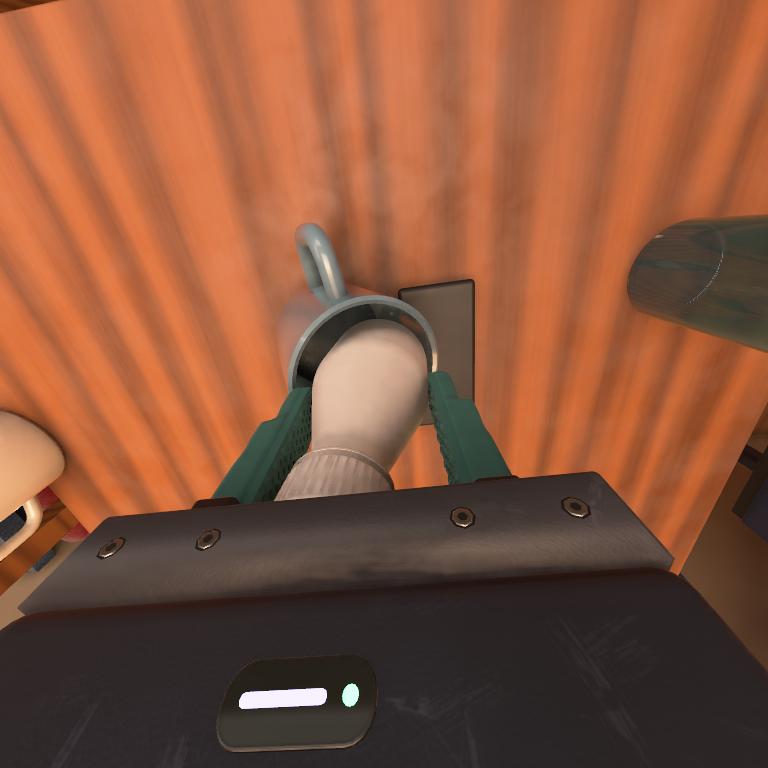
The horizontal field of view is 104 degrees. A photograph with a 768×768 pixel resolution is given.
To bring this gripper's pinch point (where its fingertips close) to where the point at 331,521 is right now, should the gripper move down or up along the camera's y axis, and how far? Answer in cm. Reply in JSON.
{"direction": "down", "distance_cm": 2.1}

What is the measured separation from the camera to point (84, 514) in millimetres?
354

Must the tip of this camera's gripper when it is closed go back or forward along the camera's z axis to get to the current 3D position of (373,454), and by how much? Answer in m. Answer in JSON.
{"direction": "back", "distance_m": 0.058}

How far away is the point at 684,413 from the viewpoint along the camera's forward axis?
0.934 feet

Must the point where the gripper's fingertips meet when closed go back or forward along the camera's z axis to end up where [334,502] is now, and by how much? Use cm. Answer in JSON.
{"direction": "back", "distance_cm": 8.9}

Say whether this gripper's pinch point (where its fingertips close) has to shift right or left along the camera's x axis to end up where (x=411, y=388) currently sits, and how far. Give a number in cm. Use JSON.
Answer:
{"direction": "right", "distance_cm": 1.9}

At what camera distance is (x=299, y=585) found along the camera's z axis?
49 mm

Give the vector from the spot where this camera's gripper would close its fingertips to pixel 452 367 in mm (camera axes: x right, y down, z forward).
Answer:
(66, -21, 104)

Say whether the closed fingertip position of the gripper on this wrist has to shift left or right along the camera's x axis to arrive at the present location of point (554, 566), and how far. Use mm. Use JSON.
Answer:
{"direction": "right", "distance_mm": 33}

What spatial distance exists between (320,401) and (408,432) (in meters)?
0.038

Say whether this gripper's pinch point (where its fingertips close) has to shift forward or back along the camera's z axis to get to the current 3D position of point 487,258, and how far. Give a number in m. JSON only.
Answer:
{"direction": "forward", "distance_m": 0.072}

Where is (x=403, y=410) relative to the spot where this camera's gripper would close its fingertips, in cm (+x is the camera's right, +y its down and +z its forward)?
(1.4, 0.4, -3.4)

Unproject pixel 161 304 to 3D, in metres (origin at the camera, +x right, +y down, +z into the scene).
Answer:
(-0.181, -0.065, 0.241)

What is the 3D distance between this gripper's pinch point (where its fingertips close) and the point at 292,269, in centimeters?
13.7

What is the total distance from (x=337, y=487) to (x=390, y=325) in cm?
11.2

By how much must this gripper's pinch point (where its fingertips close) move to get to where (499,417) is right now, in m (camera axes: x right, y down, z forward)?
(0.119, 0.026, 0.136)

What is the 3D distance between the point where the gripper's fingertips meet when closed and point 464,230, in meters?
0.149

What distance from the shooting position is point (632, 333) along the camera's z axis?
250mm

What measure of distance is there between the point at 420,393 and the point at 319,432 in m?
0.051

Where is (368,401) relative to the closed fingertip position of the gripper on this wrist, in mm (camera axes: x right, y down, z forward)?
(1, 0, -42)
